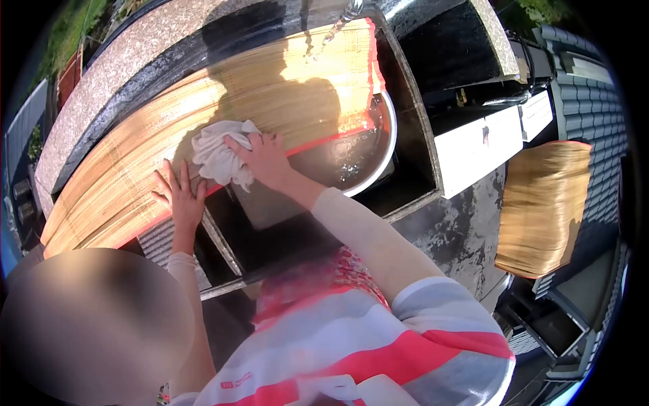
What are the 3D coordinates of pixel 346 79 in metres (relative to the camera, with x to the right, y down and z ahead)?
(0.073, -0.299, 0.441)

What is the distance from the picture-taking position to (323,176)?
54.1cm

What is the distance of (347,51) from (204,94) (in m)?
0.324

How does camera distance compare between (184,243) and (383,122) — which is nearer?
(184,243)

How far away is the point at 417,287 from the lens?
0.203m

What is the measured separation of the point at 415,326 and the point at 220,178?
0.431m

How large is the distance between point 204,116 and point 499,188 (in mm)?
2279

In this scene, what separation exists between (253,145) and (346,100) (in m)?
0.270

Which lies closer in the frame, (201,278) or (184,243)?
(184,243)

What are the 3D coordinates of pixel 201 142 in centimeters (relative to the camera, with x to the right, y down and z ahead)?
(-23.6, -12.3, 36.8)

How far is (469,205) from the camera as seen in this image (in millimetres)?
1403

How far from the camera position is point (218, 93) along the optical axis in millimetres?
353

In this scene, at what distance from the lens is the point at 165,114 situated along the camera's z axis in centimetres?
31.9

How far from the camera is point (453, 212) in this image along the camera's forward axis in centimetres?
138.3

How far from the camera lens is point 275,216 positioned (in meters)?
0.623

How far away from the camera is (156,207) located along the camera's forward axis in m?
0.392

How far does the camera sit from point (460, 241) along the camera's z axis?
1506 millimetres

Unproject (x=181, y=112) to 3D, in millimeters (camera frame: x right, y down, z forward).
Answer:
(-281, -188, 337)

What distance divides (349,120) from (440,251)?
4.848ft

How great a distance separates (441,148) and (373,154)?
0.991ft
